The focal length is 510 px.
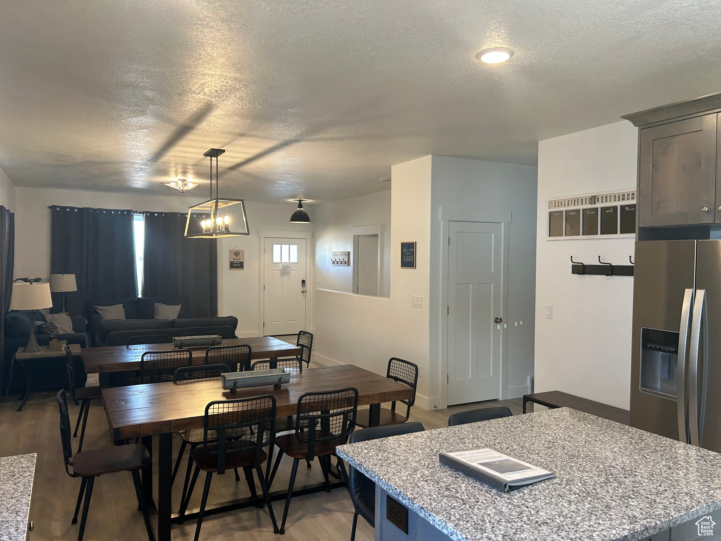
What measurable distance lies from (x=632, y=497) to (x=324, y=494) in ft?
7.66

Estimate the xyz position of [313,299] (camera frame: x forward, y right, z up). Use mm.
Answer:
(10367, -970, -595)

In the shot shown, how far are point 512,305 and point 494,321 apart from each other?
0.30m

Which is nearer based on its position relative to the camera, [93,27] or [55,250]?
[93,27]

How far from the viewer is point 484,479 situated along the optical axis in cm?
150

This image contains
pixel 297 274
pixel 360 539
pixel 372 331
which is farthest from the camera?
pixel 297 274

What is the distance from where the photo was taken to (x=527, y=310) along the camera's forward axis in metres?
5.78

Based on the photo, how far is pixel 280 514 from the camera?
3.07 m

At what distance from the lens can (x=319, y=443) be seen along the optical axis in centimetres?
305

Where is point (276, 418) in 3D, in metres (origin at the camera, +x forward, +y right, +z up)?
(3.18, -0.53, -0.93)

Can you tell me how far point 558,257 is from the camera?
430 cm

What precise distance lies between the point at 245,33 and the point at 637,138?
2697 mm

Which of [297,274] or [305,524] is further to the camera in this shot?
[297,274]

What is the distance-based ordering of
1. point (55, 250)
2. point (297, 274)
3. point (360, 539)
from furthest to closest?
point (297, 274)
point (55, 250)
point (360, 539)

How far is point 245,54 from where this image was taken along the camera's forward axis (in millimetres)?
2578

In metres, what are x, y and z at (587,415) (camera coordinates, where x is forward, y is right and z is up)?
(2.31, 1.03, -0.66)

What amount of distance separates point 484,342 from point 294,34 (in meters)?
4.04

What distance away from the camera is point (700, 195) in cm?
256

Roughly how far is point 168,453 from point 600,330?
10.4ft

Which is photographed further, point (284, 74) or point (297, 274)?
point (297, 274)

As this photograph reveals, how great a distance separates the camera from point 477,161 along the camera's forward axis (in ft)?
17.6

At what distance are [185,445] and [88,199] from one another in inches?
244

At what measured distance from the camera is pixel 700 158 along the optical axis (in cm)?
255
